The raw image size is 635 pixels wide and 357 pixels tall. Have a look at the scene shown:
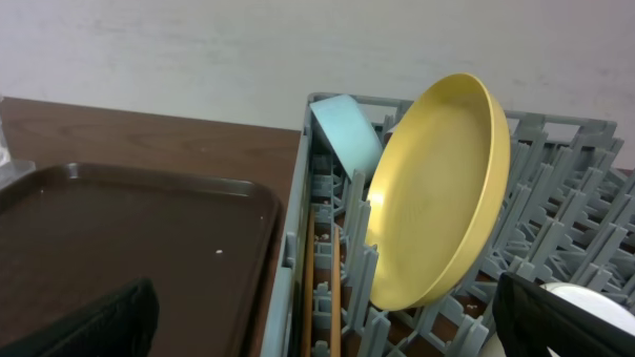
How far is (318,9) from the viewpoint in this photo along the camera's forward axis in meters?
0.523

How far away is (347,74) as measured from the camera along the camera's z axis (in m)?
0.564

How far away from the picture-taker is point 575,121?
50.5 cm

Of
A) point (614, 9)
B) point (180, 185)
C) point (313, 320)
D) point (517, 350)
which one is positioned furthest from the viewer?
point (614, 9)

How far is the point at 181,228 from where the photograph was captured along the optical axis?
0.362m

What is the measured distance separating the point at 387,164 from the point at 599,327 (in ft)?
0.938

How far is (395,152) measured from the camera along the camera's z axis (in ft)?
1.122

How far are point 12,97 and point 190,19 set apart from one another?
39.3 centimetres

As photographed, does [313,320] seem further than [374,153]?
No

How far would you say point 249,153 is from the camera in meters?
0.523

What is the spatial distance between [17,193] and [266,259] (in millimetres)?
294

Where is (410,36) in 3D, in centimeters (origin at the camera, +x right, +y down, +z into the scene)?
(14.5, -22.3, 53.2)

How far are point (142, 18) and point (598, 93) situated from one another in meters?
0.751

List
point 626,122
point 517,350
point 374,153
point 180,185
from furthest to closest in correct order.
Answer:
point 626,122, point 180,185, point 374,153, point 517,350

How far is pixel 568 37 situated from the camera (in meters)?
0.517

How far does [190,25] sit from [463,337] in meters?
0.566

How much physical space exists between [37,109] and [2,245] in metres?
0.389

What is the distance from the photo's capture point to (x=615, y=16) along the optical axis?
500 mm

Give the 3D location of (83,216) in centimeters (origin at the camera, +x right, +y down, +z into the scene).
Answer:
(-25.1, 4.1, 36.3)

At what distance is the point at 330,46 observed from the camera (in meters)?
0.546

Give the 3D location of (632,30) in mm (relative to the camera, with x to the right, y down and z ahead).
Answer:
(471, -221, 507)

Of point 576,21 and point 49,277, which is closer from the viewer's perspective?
point 49,277
